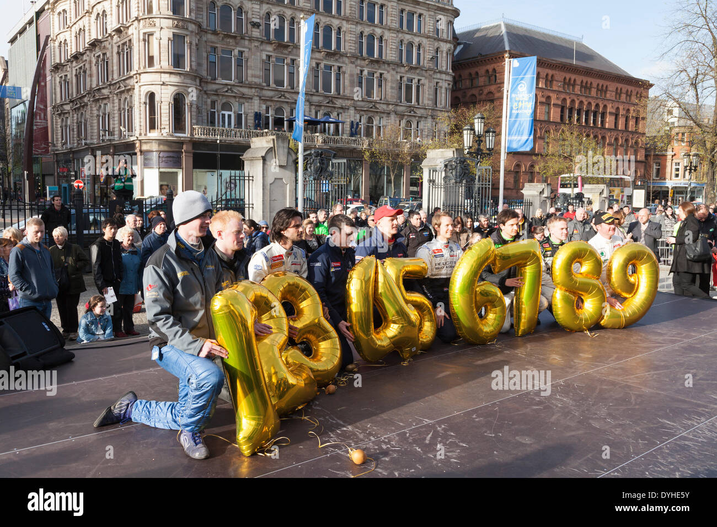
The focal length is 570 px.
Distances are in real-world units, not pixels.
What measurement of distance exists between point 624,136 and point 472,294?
243 feet

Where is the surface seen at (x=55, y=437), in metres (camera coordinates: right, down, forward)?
(-2.48, 1.43, 4.64)

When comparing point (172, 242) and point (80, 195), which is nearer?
point (172, 242)

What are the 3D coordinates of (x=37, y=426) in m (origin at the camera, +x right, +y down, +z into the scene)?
(-2.76, 1.40, 4.86)

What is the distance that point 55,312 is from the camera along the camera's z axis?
10.8 meters

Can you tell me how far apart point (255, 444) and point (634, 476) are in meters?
2.81

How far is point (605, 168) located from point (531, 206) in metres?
39.2

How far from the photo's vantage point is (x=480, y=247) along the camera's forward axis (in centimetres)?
718

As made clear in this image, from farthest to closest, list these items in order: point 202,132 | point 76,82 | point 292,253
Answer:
point 76,82
point 202,132
point 292,253

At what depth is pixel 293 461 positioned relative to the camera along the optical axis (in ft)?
14.0

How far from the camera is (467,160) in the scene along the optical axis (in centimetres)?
1834

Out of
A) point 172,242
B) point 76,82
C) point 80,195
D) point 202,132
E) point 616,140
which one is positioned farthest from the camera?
point 616,140

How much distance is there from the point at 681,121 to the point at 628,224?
26327 millimetres

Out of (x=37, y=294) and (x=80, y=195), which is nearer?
(x=37, y=294)

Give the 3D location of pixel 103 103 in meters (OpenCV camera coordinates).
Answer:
(-21.48, -13.49, 47.62)

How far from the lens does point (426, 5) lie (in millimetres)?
54469

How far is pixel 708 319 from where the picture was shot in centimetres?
931

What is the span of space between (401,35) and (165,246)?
53.8 metres

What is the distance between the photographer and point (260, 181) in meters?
14.9

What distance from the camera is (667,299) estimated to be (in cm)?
1116

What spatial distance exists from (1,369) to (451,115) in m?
52.5

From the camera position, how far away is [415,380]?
6125 millimetres

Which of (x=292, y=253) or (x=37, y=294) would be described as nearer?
(x=292, y=253)
